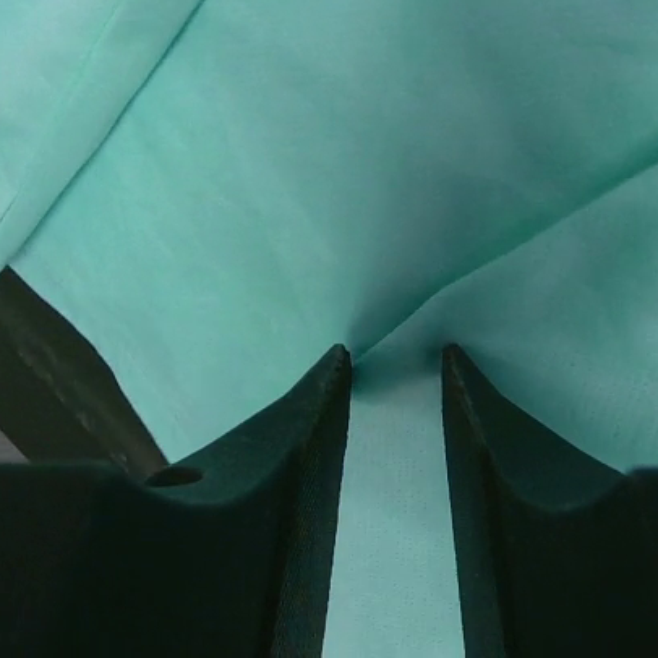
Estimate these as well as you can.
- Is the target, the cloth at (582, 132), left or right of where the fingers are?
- right
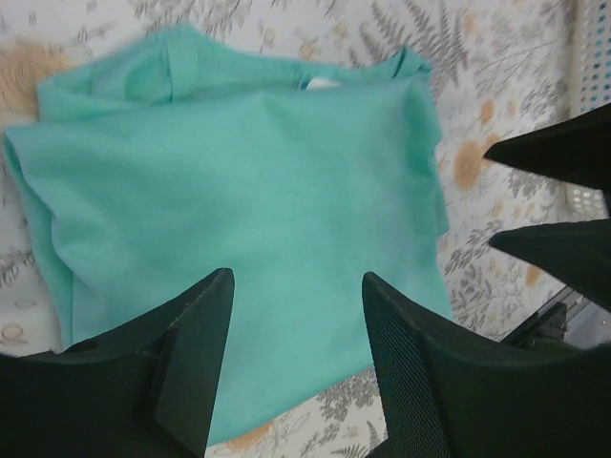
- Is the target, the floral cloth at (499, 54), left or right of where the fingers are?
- right
